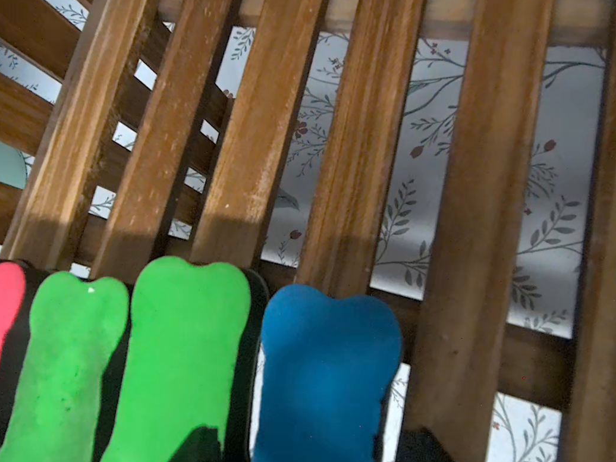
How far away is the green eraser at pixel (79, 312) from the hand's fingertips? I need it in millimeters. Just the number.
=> 85
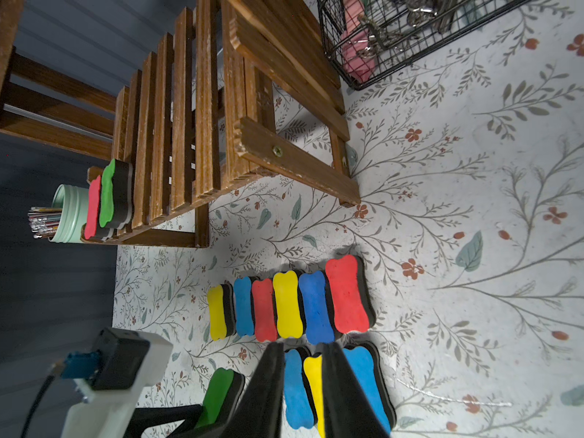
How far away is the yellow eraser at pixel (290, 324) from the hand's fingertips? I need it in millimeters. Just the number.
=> 205
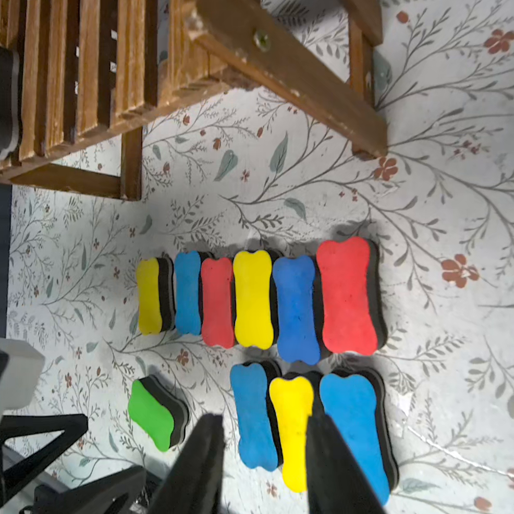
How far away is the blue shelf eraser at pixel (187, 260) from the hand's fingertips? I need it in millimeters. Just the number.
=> 247
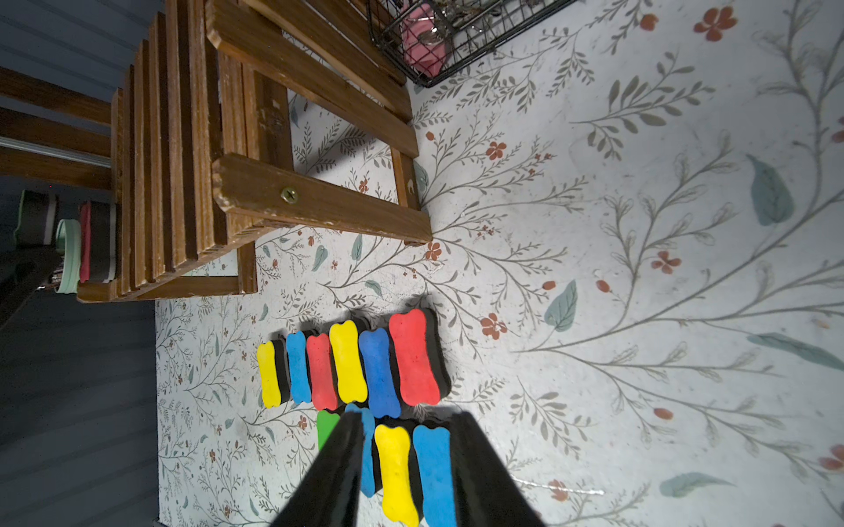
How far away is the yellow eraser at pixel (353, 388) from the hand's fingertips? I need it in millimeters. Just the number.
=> 203
